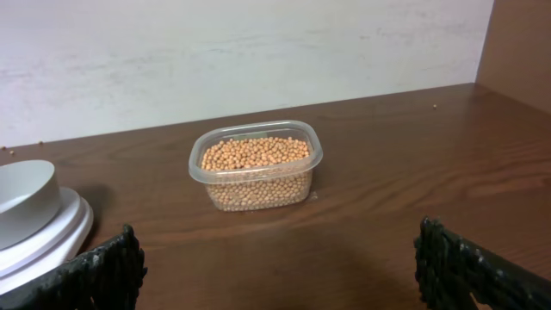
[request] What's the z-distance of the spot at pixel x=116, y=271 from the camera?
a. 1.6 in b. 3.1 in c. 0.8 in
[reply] b
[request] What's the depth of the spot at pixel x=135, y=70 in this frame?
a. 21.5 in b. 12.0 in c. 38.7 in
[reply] a
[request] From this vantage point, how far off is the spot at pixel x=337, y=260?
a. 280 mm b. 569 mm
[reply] a
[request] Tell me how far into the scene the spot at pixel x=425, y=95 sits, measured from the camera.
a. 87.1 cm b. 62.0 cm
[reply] b
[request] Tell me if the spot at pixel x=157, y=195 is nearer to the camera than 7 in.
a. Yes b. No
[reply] b
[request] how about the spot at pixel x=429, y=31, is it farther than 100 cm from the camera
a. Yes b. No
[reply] b
